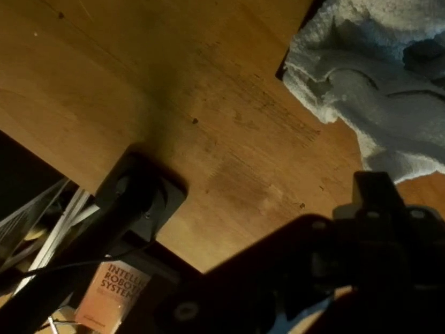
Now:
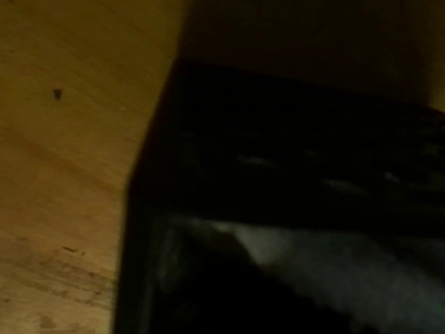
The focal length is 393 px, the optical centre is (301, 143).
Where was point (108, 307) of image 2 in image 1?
[268, 115]
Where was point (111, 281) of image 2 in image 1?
[272, 100]
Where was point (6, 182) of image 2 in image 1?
[236, 32]
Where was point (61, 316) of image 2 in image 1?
[245, 114]
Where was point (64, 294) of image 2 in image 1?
[249, 101]
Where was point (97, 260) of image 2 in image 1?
[268, 85]
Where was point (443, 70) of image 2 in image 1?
out of view
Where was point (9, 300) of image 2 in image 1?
[225, 98]
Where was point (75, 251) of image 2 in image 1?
[259, 77]
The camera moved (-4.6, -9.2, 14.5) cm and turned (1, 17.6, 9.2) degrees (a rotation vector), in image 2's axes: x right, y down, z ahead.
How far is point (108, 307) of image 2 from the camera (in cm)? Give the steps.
Same point in image 1: (268, 115)
Lens distortion: small
Without the rotation = (268, 115) rotated by (-1, -17.6, -9.2) degrees = (136, 136)
Shift in y = 136 − 307 = -171 px
Pixels from centre = 136 − 143 = -7 px
Depth = (focal length × move down − pixels from centre × move ahead) ÷ shift = (393 × (-9.2) − (-7) × 14.5) ÷ (-171) = (-3615.6 − (-101.5)) ÷ (-171) = -3514.1 ÷ (-171) = 20.6 cm
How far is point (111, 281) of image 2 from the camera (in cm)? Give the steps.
Same point in image 1: (272, 100)
Lens distortion: small
Without the rotation = (272, 100) rotated by (-1, -17.6, -9.2) degrees = (138, 120)
Shift in y = 120 − 281 = -161 px
Pixels from centre = 120 − 143 = -23 px
Depth = (focal length × move down − pixels from centre × move ahead) ÷ shift = (393 × (-9.2) − (-23) × 14.5) ÷ (-161) = (-3615.6 − (-333.5)) ÷ (-161) = -3282.1 ÷ (-161) = 20.4 cm
